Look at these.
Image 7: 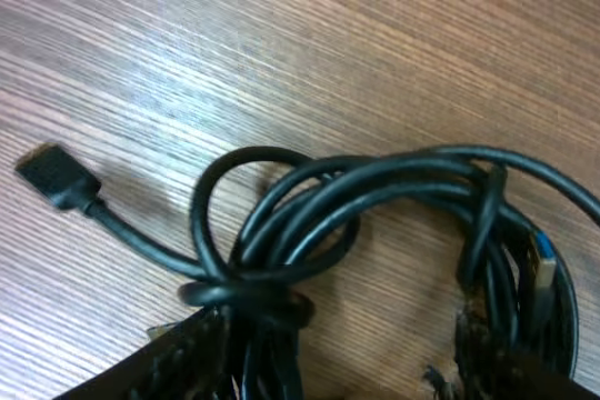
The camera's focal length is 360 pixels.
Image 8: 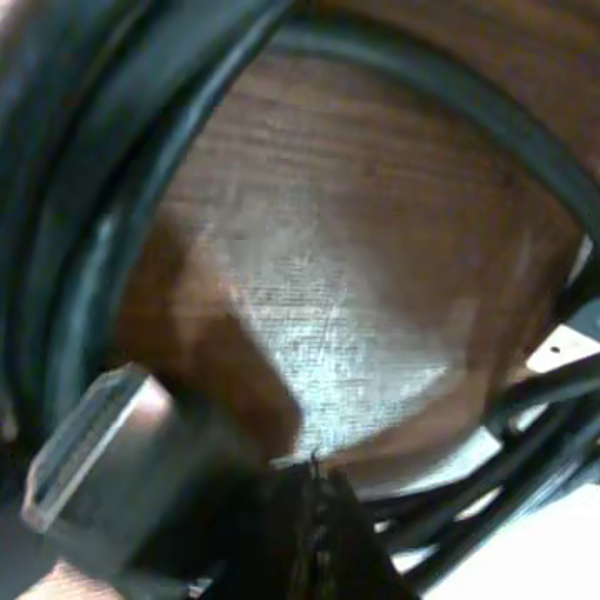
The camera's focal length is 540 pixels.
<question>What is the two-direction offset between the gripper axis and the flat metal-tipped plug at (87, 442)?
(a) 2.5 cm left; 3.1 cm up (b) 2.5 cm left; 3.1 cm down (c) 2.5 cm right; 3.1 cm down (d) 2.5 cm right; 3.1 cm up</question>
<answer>a</answer>
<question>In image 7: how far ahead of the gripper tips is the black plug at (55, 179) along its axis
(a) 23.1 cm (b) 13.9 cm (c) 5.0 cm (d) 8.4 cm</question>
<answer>c</answer>
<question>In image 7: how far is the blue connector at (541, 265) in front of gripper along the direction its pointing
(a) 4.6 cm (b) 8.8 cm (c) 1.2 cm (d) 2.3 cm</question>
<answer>d</answer>
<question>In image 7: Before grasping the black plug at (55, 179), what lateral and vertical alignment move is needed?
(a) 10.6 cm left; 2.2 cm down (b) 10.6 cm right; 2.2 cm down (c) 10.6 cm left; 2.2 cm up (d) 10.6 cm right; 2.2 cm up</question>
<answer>c</answer>
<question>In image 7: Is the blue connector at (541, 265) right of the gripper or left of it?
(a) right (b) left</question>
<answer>a</answer>
